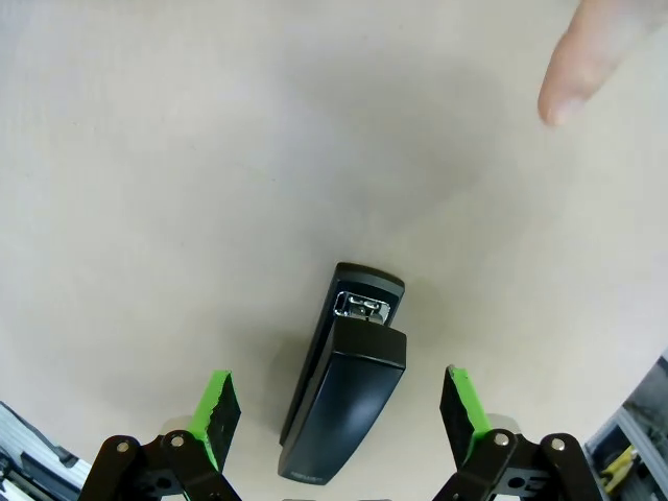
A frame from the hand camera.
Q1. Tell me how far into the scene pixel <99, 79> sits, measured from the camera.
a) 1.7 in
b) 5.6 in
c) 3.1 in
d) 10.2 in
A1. b) 5.6 in

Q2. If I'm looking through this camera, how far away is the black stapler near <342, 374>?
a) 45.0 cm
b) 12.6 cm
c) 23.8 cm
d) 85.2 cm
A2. b) 12.6 cm

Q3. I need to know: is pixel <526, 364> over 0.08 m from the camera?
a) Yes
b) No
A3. a) Yes

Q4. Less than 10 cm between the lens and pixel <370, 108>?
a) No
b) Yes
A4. a) No

